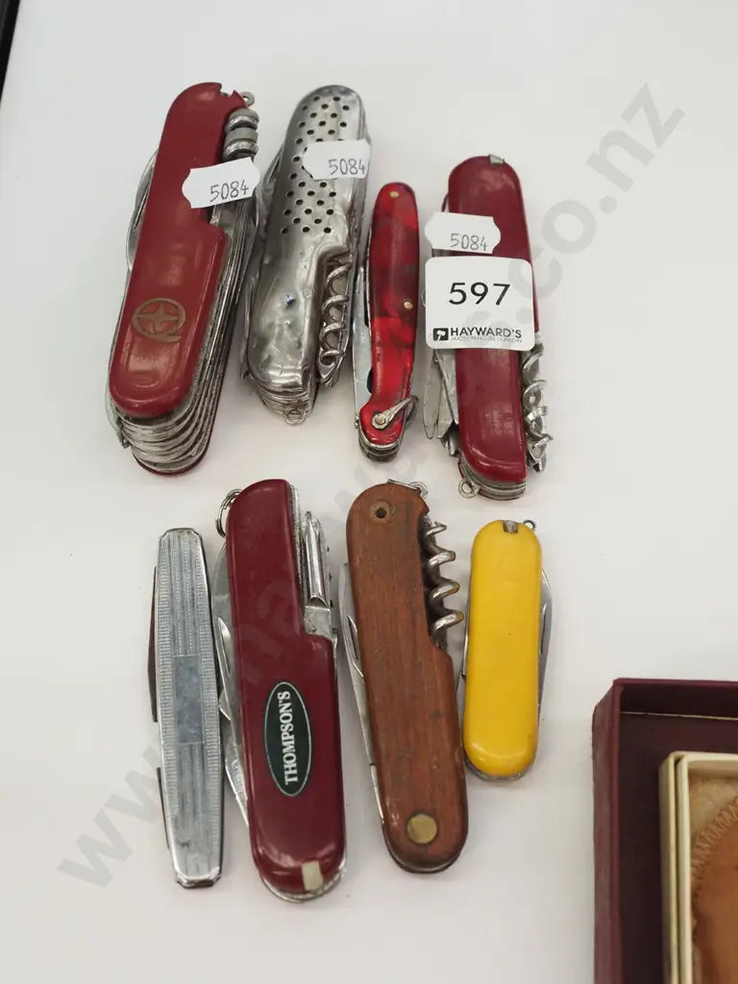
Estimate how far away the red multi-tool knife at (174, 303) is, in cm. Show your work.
Edges: (219, 84), (145, 470)
Real size parallel to the image plane ≈ 9.5 cm
Size in pixels = √((219 - 145)² + (470 - 84)²) = 393 px
Focal length ≈ 1480 px
Distance = focal length × real size / size in pixels = 1480 × 9.5 / 393 = 35.8 cm
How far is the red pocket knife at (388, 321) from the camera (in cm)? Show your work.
Edges: (395, 182), (383, 462)
Real size parallel to the image plane ≈ 6.7 cm
Size in pixels = √((395 - 383)² + (462 - 182)²) = 280 px
Distance = focal length × real size / size in pixels = 1480 × 6.7 / 280 = 35.4 cm
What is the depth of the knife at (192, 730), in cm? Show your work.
Edges: (169, 530), (201, 886)
Real size parallel to the image plane ≈ 7.9 cm
Size in pixels = √((201 - 169)² + (886 - 530)²) = 357 px
Distance = focal length × real size / size in pixels = 1480 × 7.9 / 357 = 32.8 cm
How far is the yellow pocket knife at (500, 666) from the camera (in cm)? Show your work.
Edges: (515, 521), (497, 781)
Real size parallel to the image plane ≈ 5.8 cm
Size in pixels = √((515 - 497)² + (781 - 521)²) = 261 px
Distance = focal length × real size / size in pixels = 1480 × 5.8 / 261 = 32.9 cm
